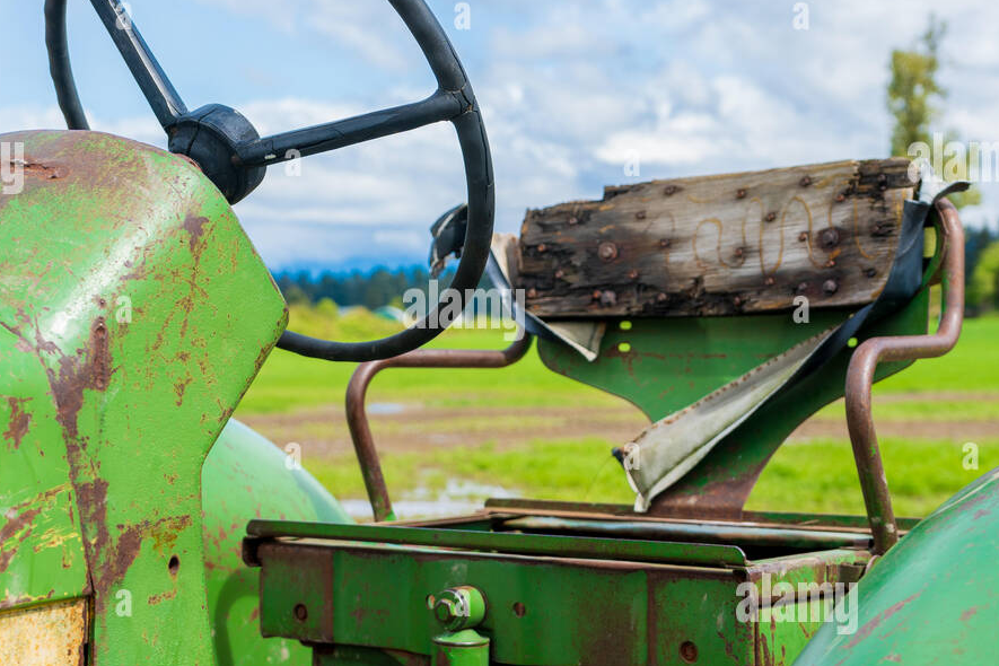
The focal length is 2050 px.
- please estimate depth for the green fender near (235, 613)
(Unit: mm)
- 2167 millimeters
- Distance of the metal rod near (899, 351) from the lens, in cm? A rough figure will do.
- 200 centimeters
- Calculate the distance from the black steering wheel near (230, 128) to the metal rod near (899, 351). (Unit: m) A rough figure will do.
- 0.68 meters
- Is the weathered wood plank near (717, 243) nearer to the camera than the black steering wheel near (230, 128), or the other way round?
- the black steering wheel
